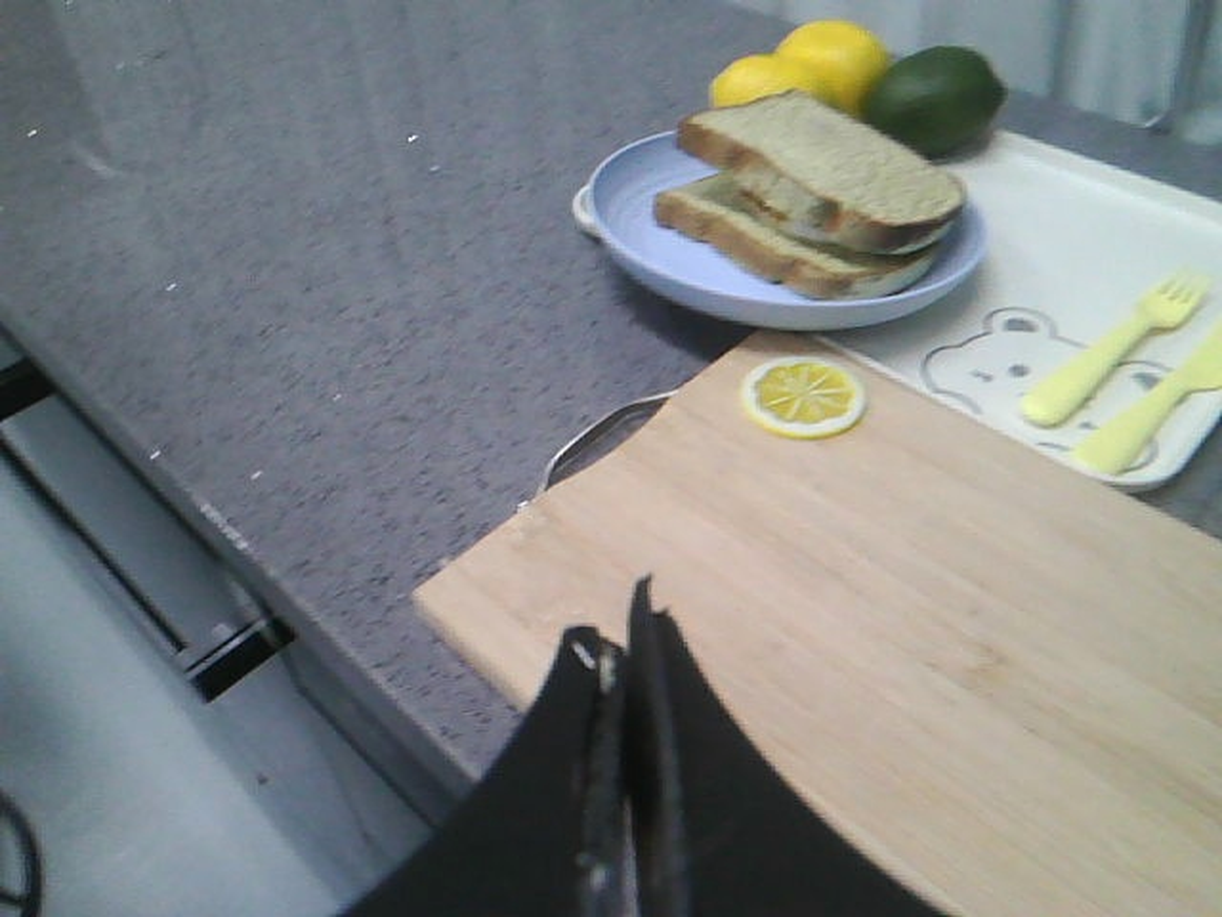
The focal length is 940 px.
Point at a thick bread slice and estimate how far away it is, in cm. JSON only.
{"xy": [707, 211], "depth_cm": 53.4}
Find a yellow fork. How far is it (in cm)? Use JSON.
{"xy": [1173, 300], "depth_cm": 51.0}
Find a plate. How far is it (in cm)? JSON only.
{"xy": [655, 170], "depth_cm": 58.7}
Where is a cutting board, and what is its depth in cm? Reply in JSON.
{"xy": [965, 640], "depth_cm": 35.0}
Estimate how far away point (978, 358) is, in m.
0.49
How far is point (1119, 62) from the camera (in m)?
0.66
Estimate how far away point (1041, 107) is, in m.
0.70
